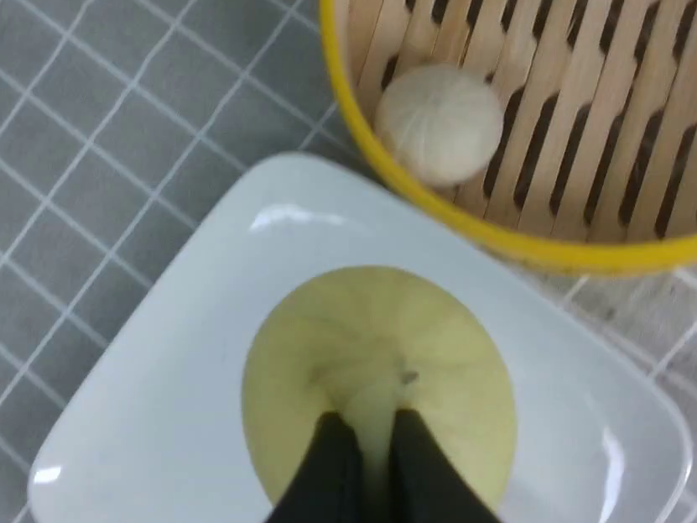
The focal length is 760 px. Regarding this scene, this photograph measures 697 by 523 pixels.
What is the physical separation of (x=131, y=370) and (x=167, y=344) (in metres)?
0.021

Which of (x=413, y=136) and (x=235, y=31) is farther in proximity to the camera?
(x=235, y=31)

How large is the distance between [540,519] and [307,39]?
25.9 centimetres

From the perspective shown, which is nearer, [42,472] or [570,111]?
[570,111]

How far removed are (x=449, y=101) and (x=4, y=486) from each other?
0.319 m

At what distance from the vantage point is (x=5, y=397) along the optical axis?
0.425m

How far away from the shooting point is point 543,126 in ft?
1.092

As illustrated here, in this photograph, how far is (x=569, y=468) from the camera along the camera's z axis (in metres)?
0.328

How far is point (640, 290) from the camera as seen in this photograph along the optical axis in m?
0.334

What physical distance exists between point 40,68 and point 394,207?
23.7 cm

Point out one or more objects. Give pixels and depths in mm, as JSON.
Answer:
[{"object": "white plate", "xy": [163, 425], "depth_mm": 383}]

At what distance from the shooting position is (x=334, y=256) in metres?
0.364

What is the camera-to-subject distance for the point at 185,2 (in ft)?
1.376

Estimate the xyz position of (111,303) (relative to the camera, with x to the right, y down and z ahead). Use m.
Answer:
(-0.129, 0.023, 0.413)

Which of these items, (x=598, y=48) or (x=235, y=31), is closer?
(x=598, y=48)

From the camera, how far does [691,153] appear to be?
311 millimetres

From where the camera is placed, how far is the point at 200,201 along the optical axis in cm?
40.3

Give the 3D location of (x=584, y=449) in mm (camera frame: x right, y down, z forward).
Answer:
(101, 80, 327)
